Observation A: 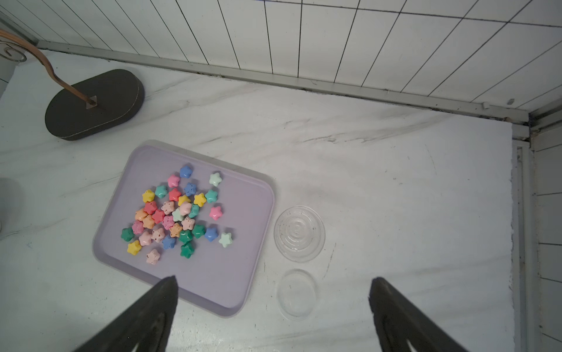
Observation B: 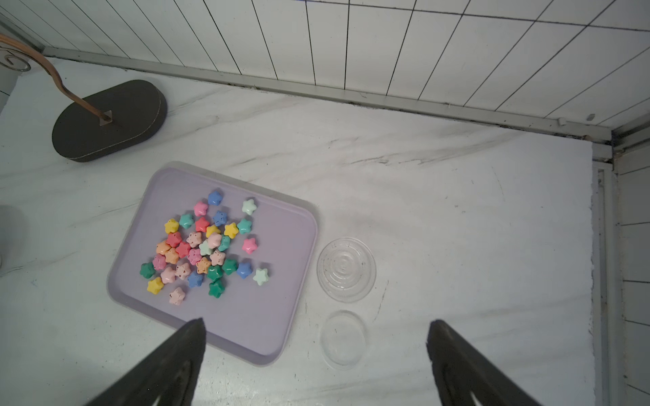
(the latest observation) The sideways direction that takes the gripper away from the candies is right.
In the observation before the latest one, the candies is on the left.
